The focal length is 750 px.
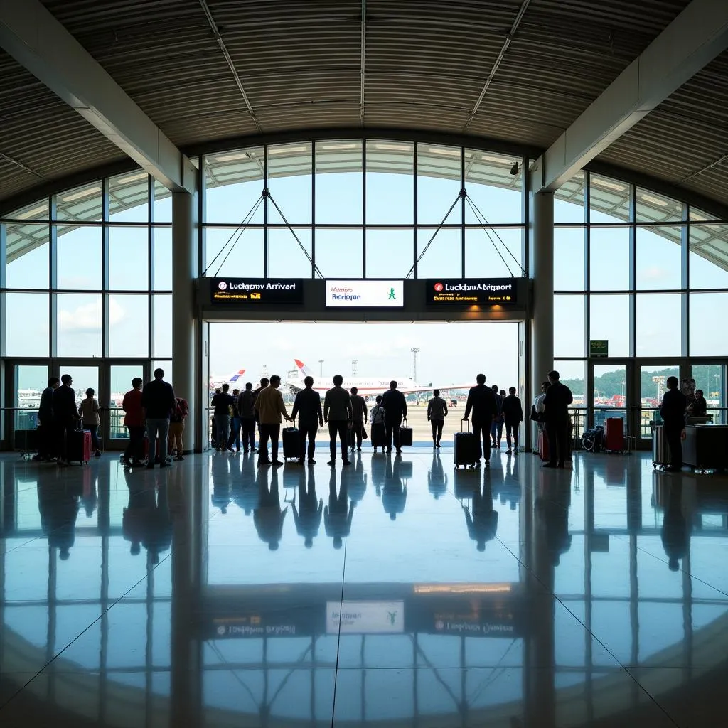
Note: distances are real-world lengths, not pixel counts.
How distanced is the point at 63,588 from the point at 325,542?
7.27 feet

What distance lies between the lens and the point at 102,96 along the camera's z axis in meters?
12.9

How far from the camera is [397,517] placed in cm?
769

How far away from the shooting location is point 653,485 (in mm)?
10719

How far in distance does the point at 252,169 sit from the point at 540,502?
43.5 ft

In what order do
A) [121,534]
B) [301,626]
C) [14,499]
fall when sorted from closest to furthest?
[301,626], [121,534], [14,499]

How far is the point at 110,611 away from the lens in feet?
14.1

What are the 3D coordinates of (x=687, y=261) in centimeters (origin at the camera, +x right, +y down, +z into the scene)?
(841, -268, 1942)

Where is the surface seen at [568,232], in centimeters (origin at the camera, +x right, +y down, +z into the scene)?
(533, -342, 1944)

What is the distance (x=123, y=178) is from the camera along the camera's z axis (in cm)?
1920

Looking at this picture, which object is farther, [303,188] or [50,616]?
[303,188]

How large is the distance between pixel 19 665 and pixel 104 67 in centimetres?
1189

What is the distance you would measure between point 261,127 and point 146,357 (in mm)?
6448

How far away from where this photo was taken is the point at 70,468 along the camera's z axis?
13.7 m

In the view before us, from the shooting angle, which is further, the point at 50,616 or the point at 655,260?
the point at 655,260

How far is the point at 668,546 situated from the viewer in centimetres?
621

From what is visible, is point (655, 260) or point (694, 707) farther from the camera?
point (655, 260)

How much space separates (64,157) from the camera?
17.6m

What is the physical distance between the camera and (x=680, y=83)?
11477mm

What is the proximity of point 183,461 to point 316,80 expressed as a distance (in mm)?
8369

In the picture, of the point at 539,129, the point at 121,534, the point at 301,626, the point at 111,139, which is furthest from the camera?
the point at 539,129

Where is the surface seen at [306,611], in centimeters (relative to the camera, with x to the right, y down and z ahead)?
(-33, 143, 430)

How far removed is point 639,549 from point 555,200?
1495cm
